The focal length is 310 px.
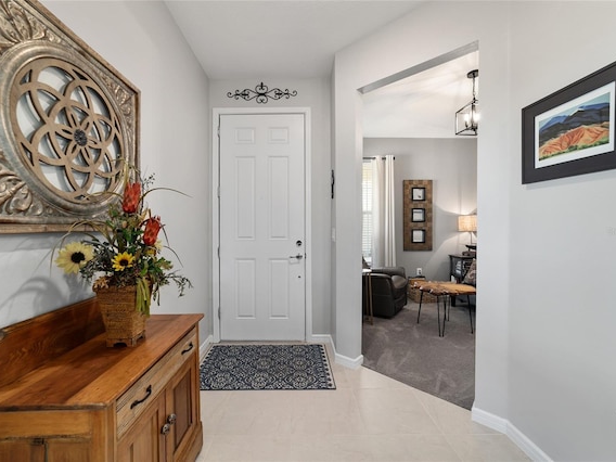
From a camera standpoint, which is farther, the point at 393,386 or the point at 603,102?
the point at 393,386

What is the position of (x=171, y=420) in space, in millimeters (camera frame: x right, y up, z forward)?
(-565, -783, 1260)

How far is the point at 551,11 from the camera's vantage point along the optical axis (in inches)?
59.9

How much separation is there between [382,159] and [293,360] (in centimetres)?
382

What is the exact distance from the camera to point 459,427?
6.19 feet

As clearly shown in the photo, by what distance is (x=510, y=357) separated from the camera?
1809 mm

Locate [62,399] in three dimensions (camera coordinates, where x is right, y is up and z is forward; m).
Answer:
(-0.67, -0.46, 0.82)

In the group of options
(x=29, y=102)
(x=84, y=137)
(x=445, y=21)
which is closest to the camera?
(x=29, y=102)

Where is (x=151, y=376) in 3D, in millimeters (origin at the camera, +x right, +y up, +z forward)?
(-565, -525, 1093)

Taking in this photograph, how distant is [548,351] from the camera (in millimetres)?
1572

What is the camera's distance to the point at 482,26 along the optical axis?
190 centimetres

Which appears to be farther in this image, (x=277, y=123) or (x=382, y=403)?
(x=277, y=123)

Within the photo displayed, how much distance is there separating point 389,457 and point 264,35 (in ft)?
9.93

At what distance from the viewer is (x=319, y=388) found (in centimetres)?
232

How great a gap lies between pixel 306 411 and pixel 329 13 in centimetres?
280

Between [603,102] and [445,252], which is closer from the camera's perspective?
[603,102]

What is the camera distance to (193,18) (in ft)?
7.47

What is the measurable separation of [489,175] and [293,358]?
2.17 m

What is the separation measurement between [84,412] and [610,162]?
2.01 m

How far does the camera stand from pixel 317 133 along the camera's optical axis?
3.22 metres

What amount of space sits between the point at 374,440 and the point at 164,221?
1.88m

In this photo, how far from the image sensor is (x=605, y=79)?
127cm

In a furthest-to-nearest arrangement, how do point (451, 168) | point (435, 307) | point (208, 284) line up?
point (451, 168) → point (435, 307) → point (208, 284)
